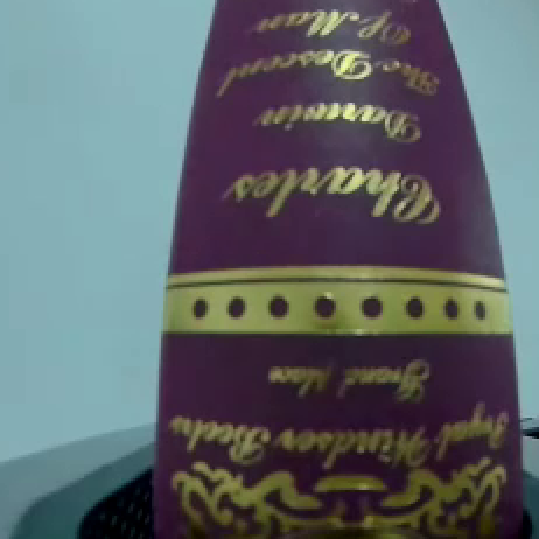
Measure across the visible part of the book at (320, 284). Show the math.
Real size ≈ 7.3 cm
Edges: (166, 284), (505, 284)
Apparent size = 505 - 166 = 339 px
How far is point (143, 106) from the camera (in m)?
0.488
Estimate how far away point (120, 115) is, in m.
0.474
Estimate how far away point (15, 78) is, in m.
0.395
